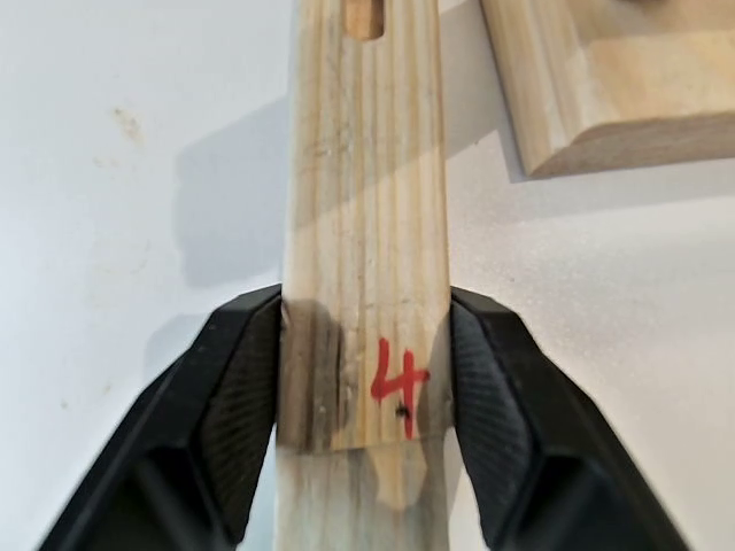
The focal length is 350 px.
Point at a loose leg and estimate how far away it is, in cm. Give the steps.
Position in the image: (364, 160)
Edges: (284, 275), (448, 275)
Apparent span = 448 − 284 = 164 px
Physical span ≈ 4.0 cm
Depth = focal length × physical span ÷ apparent span = 350 × 4.0 ÷ 164 = 8.5 cm
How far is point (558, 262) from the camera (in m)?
0.118
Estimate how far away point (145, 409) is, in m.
0.058
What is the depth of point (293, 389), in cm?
7.9
